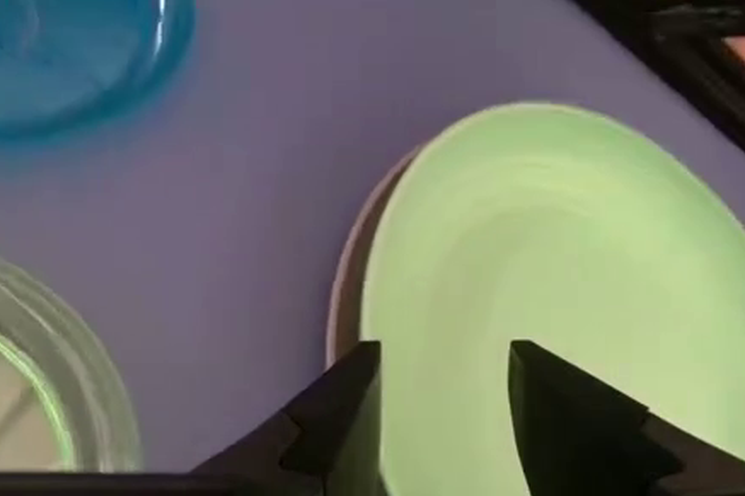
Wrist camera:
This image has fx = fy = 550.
<question>Is the grey plate seen at (346, 287) left or right of the robot hand? Answer in JSON.</question>
<answer>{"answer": "left"}</answer>
<question>Along the gripper's forward direction, how far do the fingertips have left to the grey plate seen at (346, 287) (centimetres)? Answer in JSON.</question>
<answer>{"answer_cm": 9.4}</answer>
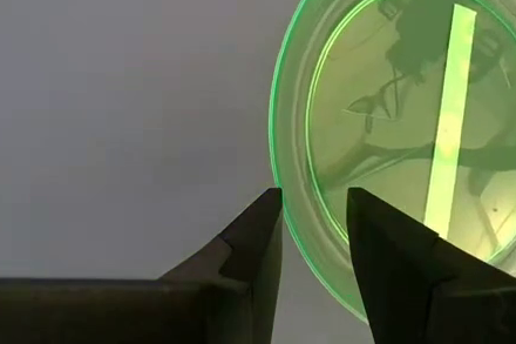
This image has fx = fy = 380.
<question>Is the loose small green plate seen at (445, 115) left or right of the robot hand? Answer in JSON.</question>
<answer>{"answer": "right"}</answer>
<question>Along the gripper's forward direction, how far do the fingertips have left to the loose small green plate seen at (445, 115) (centimetres)? Answer in JSON.</question>
<answer>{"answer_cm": 4.8}</answer>
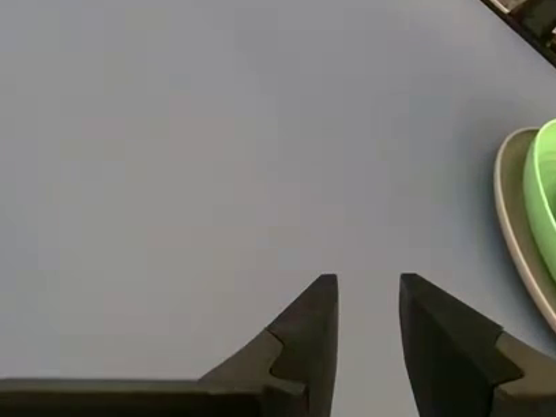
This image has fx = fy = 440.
<question>Is the pale grey plate seen at (533, 259) left or right of the robot hand? Answer in JSON.</question>
<answer>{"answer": "right"}</answer>
<question>Along the gripper's forward direction, how far do the fingertips have left to the pale grey plate seen at (533, 259) (centimetres)? Answer in JSON.</question>
<answer>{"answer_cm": 16.1}</answer>
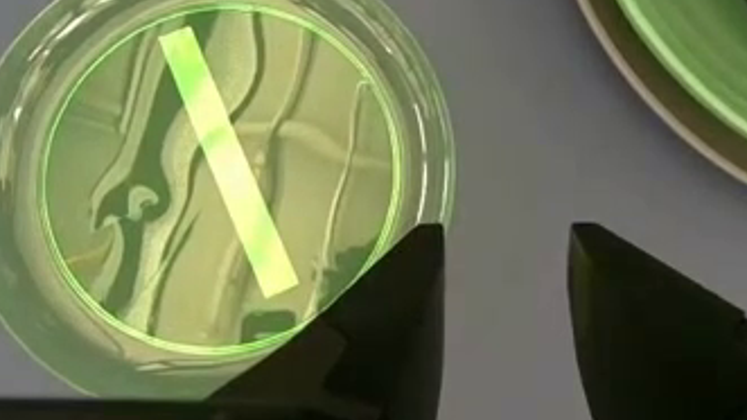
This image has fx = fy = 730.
<question>Is the small translucent green plate seen at (208, 163) left or right of the robot hand? Answer in JSON.</question>
<answer>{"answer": "left"}</answer>
<question>Along the gripper's forward direction, how far do the fingertips have left to the small translucent green plate seen at (208, 163) (centimetres)? Answer in JSON.</question>
<answer>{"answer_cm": 13.0}</answer>
